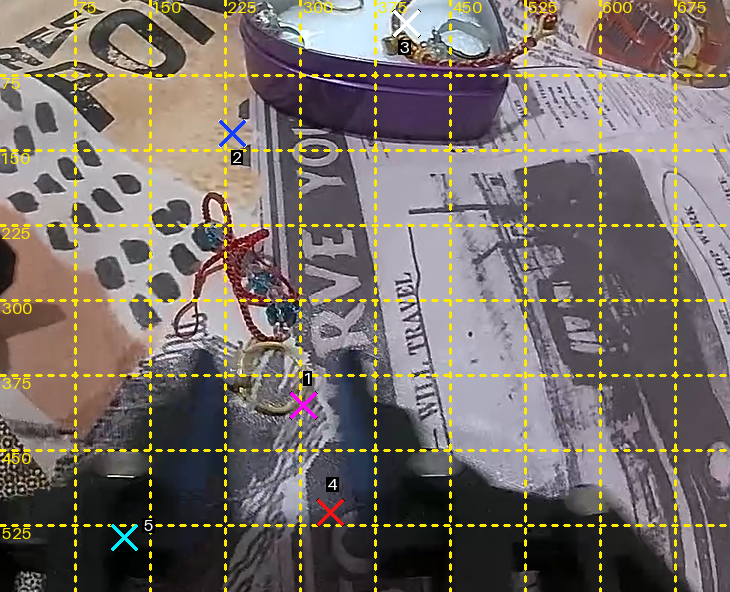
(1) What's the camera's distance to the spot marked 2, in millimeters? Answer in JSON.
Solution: {"estimate_mm": 170}
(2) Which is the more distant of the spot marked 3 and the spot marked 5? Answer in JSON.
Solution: {"estimate": "spot marked 3"}
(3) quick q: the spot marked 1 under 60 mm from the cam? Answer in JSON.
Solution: {"estimate": false}
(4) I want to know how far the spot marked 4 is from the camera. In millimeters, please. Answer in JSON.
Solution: {"estimate_mm": 108}
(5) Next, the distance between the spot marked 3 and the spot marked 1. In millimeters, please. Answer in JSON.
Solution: {"estimate_mm": 146}
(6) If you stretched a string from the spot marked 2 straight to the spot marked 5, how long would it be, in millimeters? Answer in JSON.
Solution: {"estimate_mm": 144}
